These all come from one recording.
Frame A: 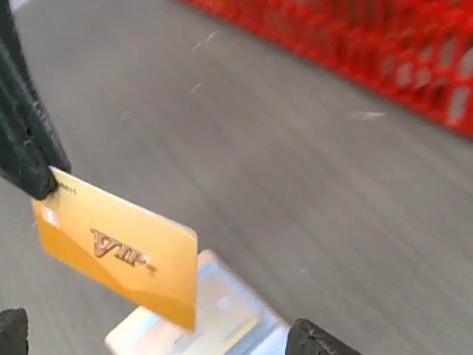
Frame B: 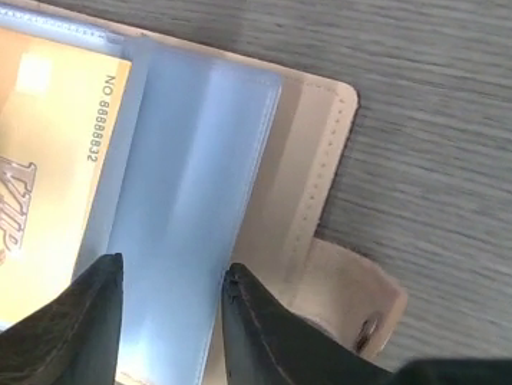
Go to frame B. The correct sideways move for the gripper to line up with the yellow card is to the left.
